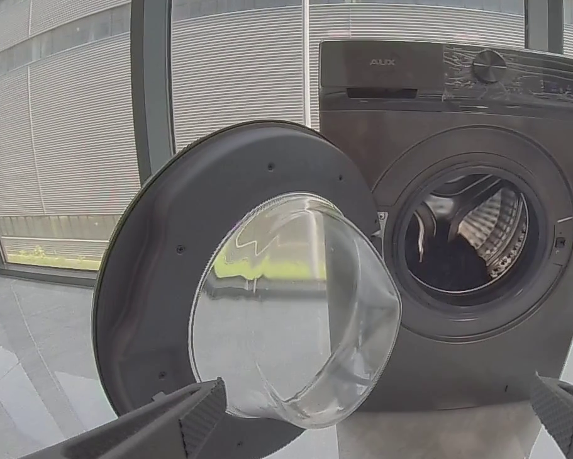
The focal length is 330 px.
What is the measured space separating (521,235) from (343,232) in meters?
0.43

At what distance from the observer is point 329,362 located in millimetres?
460

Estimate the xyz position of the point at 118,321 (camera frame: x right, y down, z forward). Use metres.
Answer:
(-0.149, 0.079, 0.278)

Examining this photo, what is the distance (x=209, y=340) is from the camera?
332 mm

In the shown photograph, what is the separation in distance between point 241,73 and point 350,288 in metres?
1.04

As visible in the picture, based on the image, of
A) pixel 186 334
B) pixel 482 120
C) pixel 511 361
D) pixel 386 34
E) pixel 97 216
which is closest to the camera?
pixel 186 334

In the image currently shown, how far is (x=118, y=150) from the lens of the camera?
4.503ft

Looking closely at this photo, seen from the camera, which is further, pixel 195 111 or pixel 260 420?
pixel 195 111

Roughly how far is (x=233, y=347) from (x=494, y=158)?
1.701 ft

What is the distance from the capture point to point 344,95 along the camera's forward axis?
0.52 metres

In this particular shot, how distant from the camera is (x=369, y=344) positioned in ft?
1.46

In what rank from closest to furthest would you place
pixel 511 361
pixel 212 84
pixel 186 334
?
pixel 186 334
pixel 511 361
pixel 212 84

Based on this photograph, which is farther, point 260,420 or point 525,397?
point 525,397

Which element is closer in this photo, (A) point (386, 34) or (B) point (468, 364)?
(B) point (468, 364)

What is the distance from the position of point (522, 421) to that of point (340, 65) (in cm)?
90.2

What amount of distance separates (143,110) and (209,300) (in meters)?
1.08

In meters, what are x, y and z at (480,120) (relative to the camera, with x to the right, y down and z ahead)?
(0.325, -0.190, 0.476)

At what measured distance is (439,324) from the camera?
61.9cm

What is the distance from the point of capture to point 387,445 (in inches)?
25.45

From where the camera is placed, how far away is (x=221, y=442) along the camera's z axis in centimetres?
34.8

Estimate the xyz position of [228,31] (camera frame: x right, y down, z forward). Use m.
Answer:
(-0.256, -0.749, 1.159)

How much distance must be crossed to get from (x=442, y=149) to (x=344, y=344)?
36.6cm

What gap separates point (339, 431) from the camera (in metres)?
0.71
